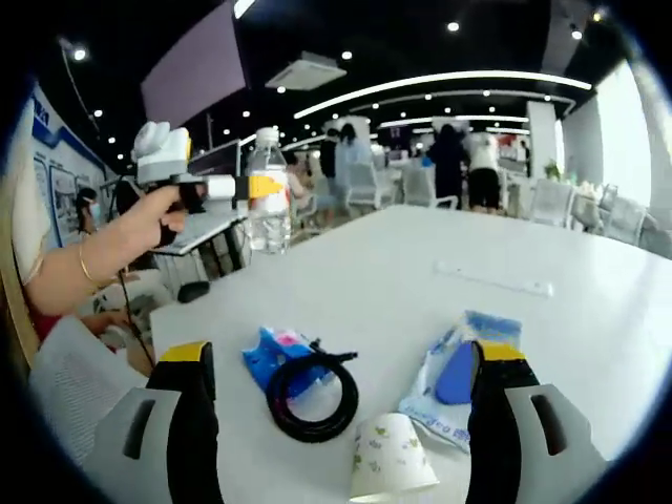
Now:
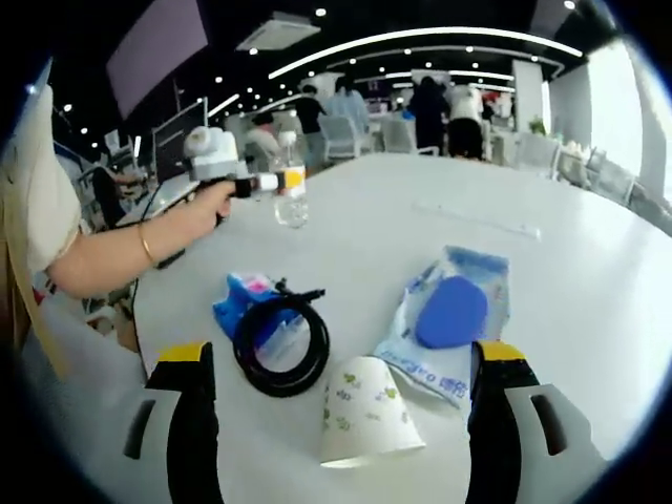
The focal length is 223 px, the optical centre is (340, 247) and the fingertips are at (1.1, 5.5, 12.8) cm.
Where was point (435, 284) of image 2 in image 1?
[454, 346]
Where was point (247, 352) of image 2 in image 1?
[278, 401]
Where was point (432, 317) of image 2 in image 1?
[450, 377]
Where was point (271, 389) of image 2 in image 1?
[302, 435]
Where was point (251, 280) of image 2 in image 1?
[281, 333]
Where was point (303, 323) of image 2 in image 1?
[335, 381]
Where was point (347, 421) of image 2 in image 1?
[378, 465]
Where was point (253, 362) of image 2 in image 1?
[285, 412]
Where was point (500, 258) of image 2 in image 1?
[514, 321]
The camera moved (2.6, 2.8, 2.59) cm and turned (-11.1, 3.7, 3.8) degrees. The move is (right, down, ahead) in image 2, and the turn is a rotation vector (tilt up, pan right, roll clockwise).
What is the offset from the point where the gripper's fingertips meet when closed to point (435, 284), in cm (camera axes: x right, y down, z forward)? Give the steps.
Same point in image 1: (454, 346)
Lens distortion: too large to triangulate
Depth ≈ 26.2 cm
Right of the camera ≈ 12.0 cm
Down from the camera ≈ 4.6 cm
From the fingertips = (right, down, depth) - fingertips = (12.0, 4.6, 26.2) - (1.1, 5.5, 12.8) = (10.9, -0.9, 13.4) cm
Is that point where the fingertips would close? no
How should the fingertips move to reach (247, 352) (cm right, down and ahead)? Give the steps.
Same point in image 1: (278, 401)
Lens distortion: too large to triangulate
Depth ≈ 19.9 cm
Right of the camera ≈ -9.7 cm
Down from the camera ≈ 10.9 cm
From the fingertips = (right, down, depth) - fingertips = (-9.7, 10.9, 19.9) - (1.1, 5.5, 12.8) = (-10.8, 5.4, 7.1) cm
Is that point where the fingertips would close? no
